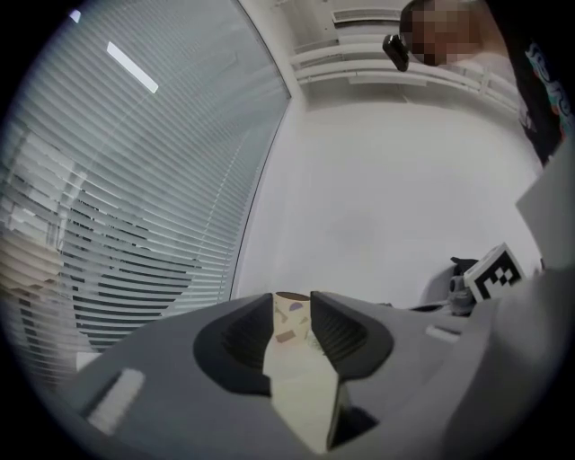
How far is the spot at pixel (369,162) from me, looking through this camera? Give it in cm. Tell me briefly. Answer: Depth: 73.3 centimetres.
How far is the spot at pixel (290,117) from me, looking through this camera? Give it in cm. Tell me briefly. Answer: Depth: 91.9 centimetres.
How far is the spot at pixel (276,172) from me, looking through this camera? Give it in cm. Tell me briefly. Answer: Depth: 76.3 centimetres.
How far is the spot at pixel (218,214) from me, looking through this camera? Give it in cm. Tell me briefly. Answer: Depth: 47.7 centimetres.
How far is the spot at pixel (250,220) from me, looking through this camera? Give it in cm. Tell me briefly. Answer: Depth: 59.9 centimetres.
